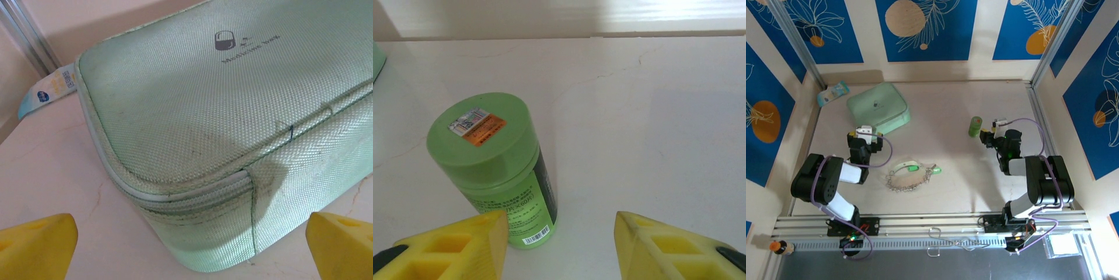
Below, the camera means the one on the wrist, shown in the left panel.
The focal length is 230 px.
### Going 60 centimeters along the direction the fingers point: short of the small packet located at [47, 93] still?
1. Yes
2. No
2

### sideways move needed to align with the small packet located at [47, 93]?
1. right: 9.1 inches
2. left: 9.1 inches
2

